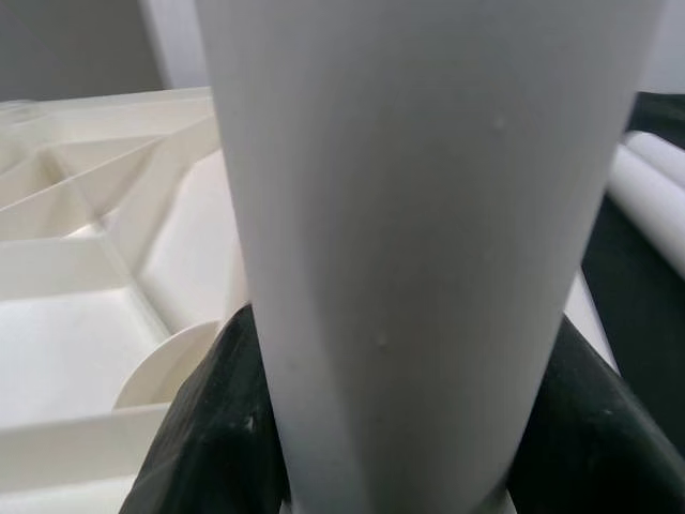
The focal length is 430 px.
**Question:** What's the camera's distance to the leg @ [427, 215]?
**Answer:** Approx. 1.9 inches.

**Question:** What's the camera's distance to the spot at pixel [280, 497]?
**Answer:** Approx. 2.5 inches.

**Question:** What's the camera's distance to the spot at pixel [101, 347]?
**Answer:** Approx. 8.1 inches.

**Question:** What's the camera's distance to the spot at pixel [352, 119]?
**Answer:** Approx. 1.8 inches.

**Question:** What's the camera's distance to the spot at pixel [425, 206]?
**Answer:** Approx. 1.9 inches.

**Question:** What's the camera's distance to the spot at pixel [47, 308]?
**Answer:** Approx. 9.4 inches.

